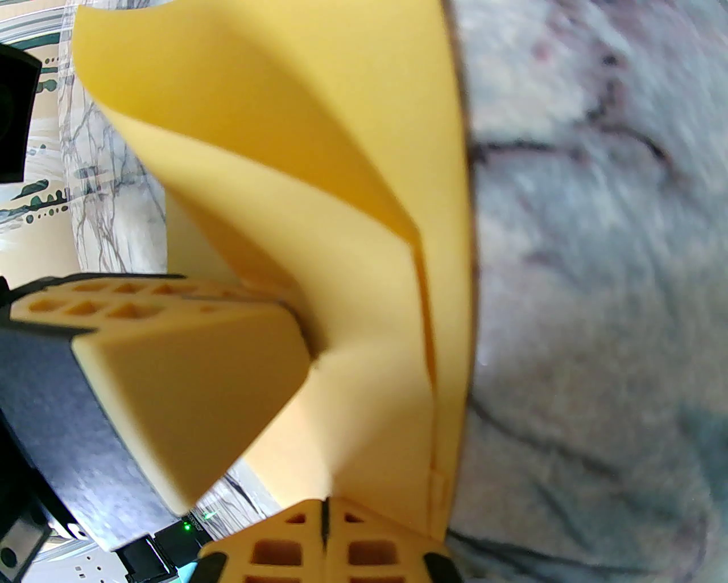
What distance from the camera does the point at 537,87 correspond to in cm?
3.1

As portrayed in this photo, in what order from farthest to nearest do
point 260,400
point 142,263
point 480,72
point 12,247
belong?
point 12,247 → point 142,263 → point 260,400 → point 480,72

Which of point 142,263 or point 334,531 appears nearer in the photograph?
point 334,531

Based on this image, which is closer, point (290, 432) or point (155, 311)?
point (155, 311)

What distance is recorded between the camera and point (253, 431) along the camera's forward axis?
6.3 centimetres

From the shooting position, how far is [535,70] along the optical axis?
3.0cm

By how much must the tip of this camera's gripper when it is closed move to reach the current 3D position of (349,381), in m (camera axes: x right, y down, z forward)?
(0.001, -0.033, -0.022)

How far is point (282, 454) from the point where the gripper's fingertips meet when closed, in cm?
2.1

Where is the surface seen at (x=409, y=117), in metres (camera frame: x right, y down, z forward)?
(0.010, -0.022, 0.043)

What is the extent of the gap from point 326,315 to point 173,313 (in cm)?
2.6

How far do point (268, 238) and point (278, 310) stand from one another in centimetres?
1.3

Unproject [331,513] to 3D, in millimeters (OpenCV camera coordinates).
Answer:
(1, 49, 75)

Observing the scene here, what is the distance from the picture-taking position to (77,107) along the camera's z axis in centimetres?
23.3

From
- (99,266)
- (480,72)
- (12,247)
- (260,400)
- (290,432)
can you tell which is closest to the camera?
(480,72)

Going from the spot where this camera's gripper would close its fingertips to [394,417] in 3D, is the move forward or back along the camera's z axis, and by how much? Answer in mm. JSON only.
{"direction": "back", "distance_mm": 27}

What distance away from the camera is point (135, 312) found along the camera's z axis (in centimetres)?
6.5

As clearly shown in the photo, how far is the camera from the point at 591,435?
1.47 inches

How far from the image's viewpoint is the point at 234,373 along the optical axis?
0.200ft

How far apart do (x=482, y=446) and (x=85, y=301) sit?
0.08 meters

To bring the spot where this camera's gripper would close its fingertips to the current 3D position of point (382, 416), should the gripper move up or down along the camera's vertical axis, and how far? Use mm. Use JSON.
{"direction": "up", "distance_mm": 27}

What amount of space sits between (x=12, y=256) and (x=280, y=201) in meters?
0.62

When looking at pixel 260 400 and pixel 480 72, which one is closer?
pixel 480 72

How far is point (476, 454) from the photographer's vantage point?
5.3cm

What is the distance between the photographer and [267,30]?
2.06 inches

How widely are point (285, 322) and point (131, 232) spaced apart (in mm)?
132

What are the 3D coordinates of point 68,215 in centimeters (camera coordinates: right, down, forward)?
(-41.6, -12.7, 49.0)

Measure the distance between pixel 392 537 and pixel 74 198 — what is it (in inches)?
17.31
